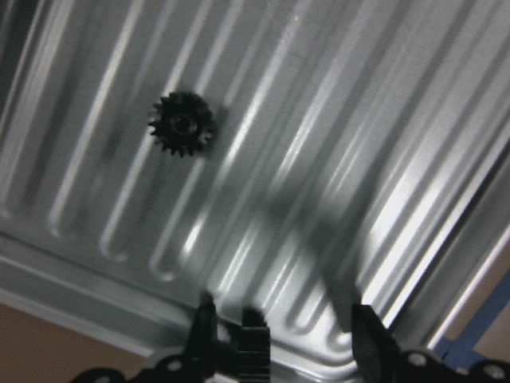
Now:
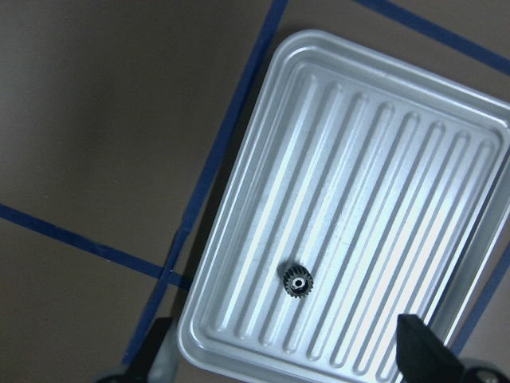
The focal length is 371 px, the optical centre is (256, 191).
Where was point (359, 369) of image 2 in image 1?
[298, 324]
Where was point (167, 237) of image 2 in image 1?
out of view
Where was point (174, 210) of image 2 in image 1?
out of view
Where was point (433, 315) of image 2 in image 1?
[453, 231]
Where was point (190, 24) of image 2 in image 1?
out of view
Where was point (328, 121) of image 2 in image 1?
out of view
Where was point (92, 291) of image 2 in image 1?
out of view
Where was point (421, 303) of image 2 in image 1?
[434, 204]
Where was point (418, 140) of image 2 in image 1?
out of view
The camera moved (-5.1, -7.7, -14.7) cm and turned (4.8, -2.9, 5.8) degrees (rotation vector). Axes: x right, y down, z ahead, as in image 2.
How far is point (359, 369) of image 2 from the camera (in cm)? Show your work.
Match in image 1: (298, 324)
Lens distortion: small
Without the rotation = (298, 324) rotated by (-4.8, 2.9, -5.8) degrees = (334, 355)
Disparity in x = 334 − 359 = -25 px
Pixels from centre = 334 − 256 = 78 px
Depth = (focal length × move right − pixels from centre × move ahead) / disparity = (371 × (-5.1) − 78 × (-14.7)) / (-25) = (-1892.1 − (-1146.6)) / (-25) = -745.5 / (-25) = 29.8 cm
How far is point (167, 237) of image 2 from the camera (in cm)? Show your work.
Match in image 1: out of view, so can't triangulate
Depth ≈ 27.5 cm
